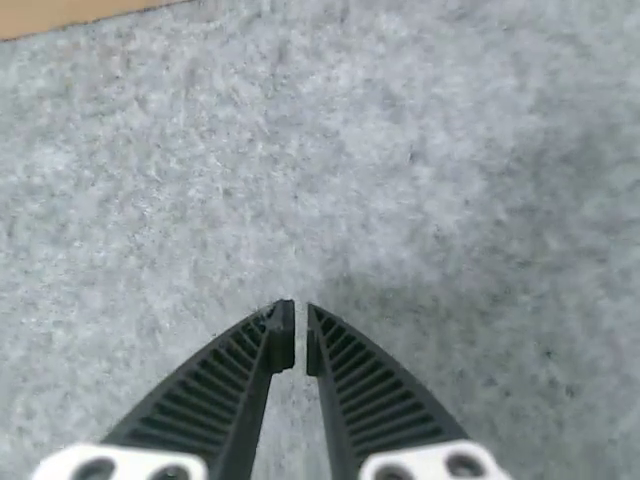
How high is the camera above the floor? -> The camera is at 157 millimeters.
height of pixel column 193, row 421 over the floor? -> It's 66 millimeters up.
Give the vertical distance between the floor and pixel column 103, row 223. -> It's 0 millimeters up.
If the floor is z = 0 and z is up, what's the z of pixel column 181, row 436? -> It's 70 millimeters up.
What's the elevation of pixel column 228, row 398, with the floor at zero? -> Its height is 59 millimeters.
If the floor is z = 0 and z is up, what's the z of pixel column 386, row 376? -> It's 50 millimeters up.
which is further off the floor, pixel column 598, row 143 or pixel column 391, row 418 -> It's pixel column 391, row 418.
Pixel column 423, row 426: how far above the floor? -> Its height is 64 millimeters.
